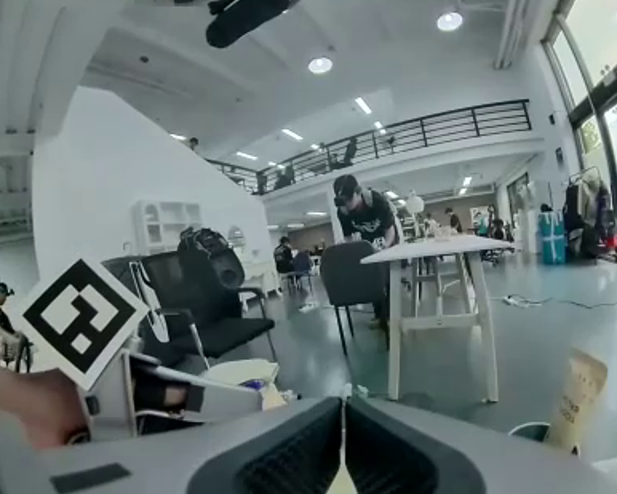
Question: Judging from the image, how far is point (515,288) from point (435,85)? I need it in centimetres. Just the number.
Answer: 523

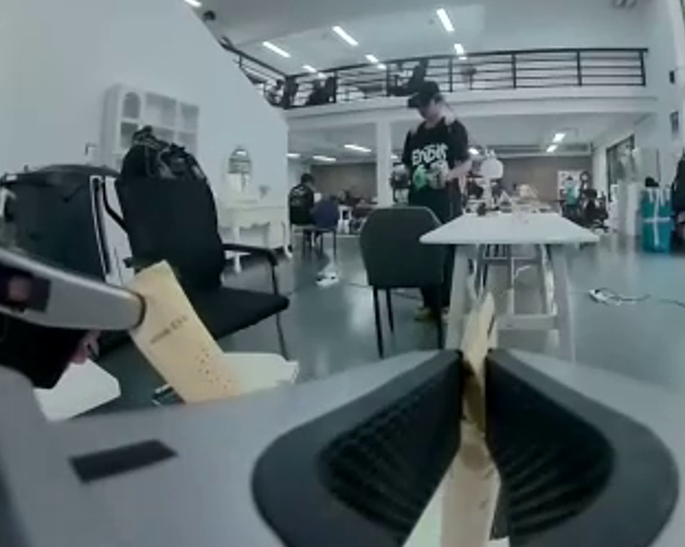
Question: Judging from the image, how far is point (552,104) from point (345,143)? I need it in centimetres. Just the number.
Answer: 425

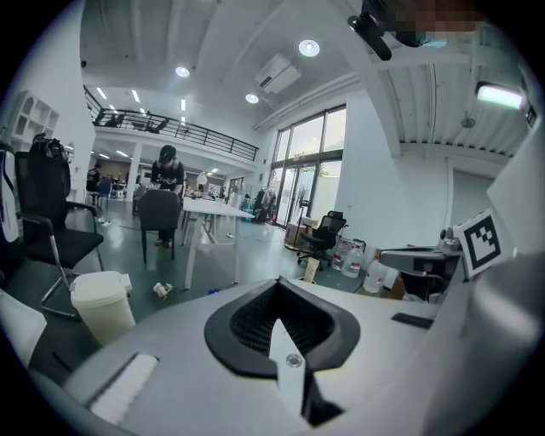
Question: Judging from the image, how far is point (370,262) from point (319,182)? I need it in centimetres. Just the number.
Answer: 249

